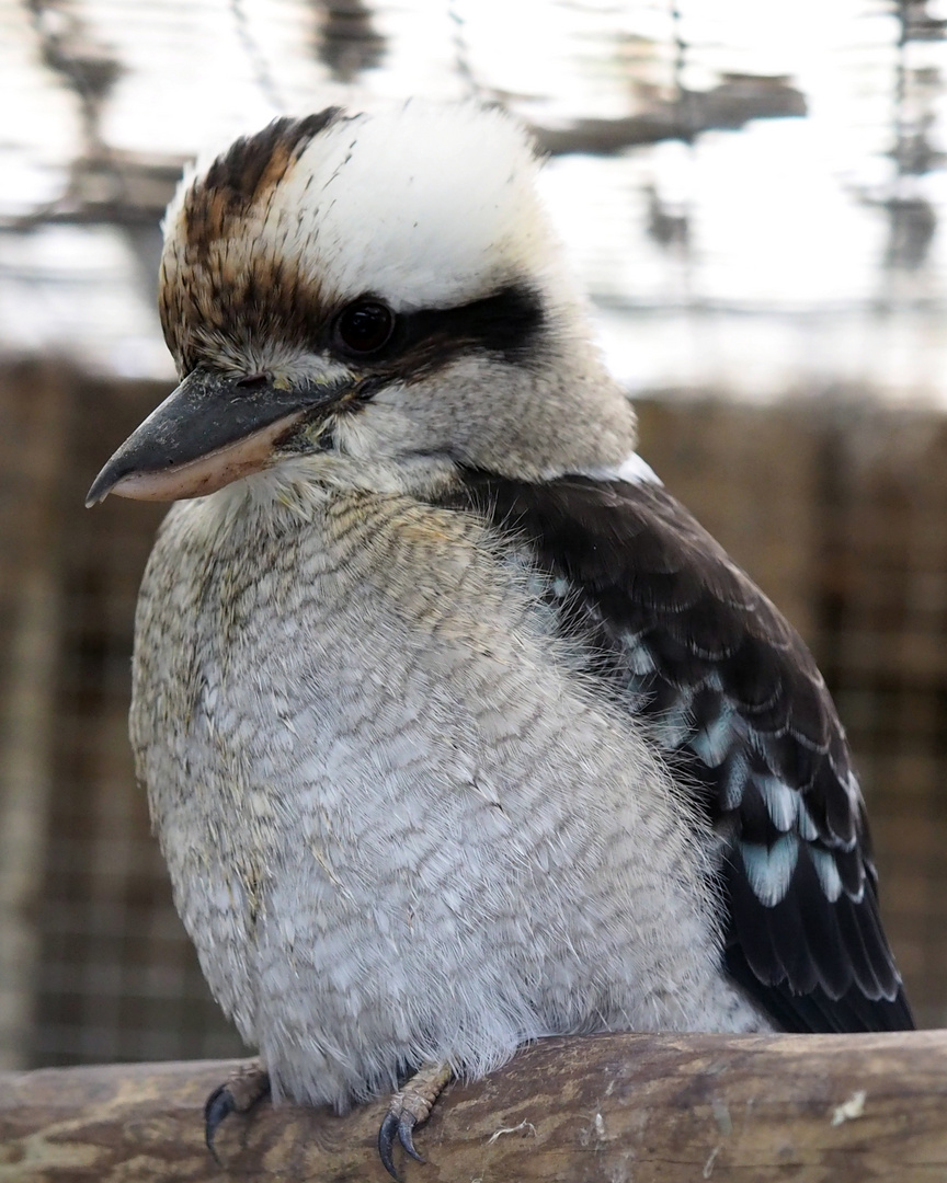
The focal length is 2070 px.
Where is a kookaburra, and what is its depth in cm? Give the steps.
Location: (461, 649)
Edges: (254, 135), (603, 1030)
Apparent span = √((603 − 254)² + (1030 − 135)²) = 961 px
Real span ≈ 20.0 cm
Depth = focal length × real span ÷ apparent span = 2070 × 20.0 ÷ 961 = 43.1 cm
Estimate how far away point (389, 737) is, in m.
0.409
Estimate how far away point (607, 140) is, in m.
0.613
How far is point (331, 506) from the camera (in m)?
0.432
